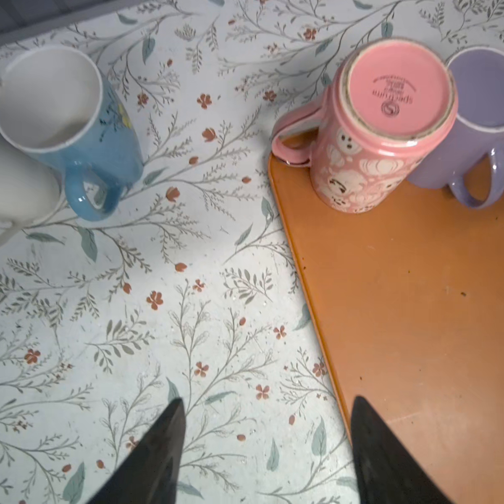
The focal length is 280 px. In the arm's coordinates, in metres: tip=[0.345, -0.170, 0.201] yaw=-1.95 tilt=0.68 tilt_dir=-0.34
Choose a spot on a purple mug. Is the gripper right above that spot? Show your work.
Purple mug: pixel (494, 91)
Spot straight below the gripper: (269, 351)
Offset right in the image ≈ 0.180 m
Offset up in the image ≈ 0.193 m
Image right, in the arm's axes = (cos(yaw), sin(yaw)) = (cos(-1.95), sin(-1.95)) = (-0.370, -0.929)
Image up, in the arm's axes = (-sin(yaw), cos(yaw)) = (0.929, -0.370)
Move = offset right × image right + offset up × image up = 0.180 × (-0.370, -0.929) + 0.193 × (0.929, -0.370) = (0.113, -0.239) m
Goal = tip + move = (0.345, -0.170) + (0.113, -0.239) = (0.458, -0.409) m
Length of the move = √(0.113² + (-0.239)²) = 0.264 m
Lined up (within 0.02 m)? 0.264 ≥ 0.02, so no
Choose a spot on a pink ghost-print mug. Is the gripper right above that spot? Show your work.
Pink ghost-print mug: pixel (382, 114)
Spot straight below the gripper: (269, 351)
Offset right in the image ≈ 0.077 m
Offset up in the image ≈ 0.155 m
Image right, in the arm's axes = (cos(yaw), sin(yaw)) = (cos(-1.95), sin(-1.95)) = (-0.370, -0.929)
Image up, in the arm's axes = (-sin(yaw), cos(yaw)) = (0.929, -0.370)
Move = offset right × image right + offset up × image up = 0.077 × (-0.370, -0.929) + 0.155 × (0.929, -0.370) = (0.116, -0.129) m
Goal = tip + move = (0.345, -0.170) + (0.116, -0.129) = (0.461, -0.299) m
Length of the move = √(0.116² + (-0.129)²) = 0.173 m
Lined up (within 0.02 m)? 0.173 ≥ 0.02, so no
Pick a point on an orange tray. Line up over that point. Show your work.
Orange tray: pixel (461, 317)
Spot straight below the gripper: (269, 351)
Offset right in the image ≈ 0.188 m
Offset up in the image ≈ 0.031 m
Image right, in the arm's axes = (cos(yaw), sin(yaw)) = (cos(-1.95), sin(-1.95)) = (-0.370, -0.929)
Image up, in the arm's axes = (-sin(yaw), cos(yaw)) = (0.929, -0.370)
Move = offset right × image right + offset up × image up = 0.188 × (-0.370, -0.929) + 0.031 × (0.929, -0.370) = (-0.041, -0.186) m
Goal = tip + move = (0.345, -0.170) + (-0.041, -0.186) = (0.304, -0.356) m
Length of the move = √((-0.041)² + (-0.186)²) = 0.190 m
Lined up before the move (within 0.02 m)? 0.190 ≥ 0.02, so no
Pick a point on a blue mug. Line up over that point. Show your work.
Blue mug: pixel (46, 116)
Spot straight below the gripper: (269, 351)
Offset right in the image ≈ -0.195 m
Offset up in the image ≈ 0.192 m
Image right, in the arm's axes = (cos(yaw), sin(yaw)) = (cos(-1.95), sin(-1.95)) = (-0.370, -0.929)
Image up, in the arm's axes = (-sin(yaw), cos(yaw)) = (0.929, -0.370)
Move = offset right × image right + offset up × image up = -0.195 × (-0.370, -0.929) + 0.192 × (0.929, -0.370) = (0.251, 0.110) m
Goal = tip + move = (0.345, -0.170) + (0.251, 0.110) = (0.596, -0.060) m
Length of the move = √(0.251² + 0.110²) = 0.274 m
Lined up before the move (within 0.02 m)? 0.274 ≥ 0.02, so no
